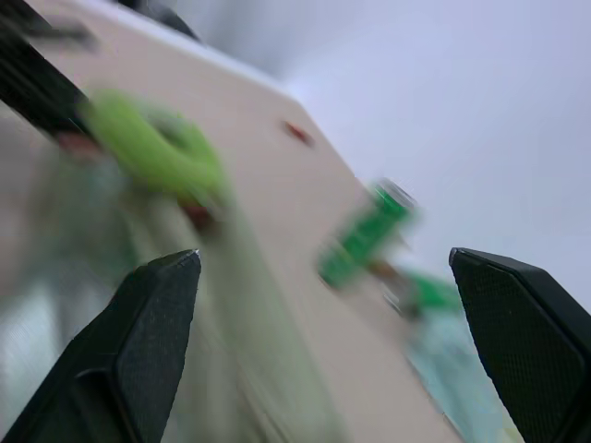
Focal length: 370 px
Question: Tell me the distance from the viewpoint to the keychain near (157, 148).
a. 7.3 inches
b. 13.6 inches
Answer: a

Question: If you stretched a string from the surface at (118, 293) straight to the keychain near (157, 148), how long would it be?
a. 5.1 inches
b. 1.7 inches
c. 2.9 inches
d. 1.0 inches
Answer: a

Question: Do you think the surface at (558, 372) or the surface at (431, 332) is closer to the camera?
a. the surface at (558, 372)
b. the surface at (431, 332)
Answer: a

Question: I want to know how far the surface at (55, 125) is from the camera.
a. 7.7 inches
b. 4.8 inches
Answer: a

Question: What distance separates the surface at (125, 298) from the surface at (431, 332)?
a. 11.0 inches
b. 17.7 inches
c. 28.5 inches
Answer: b

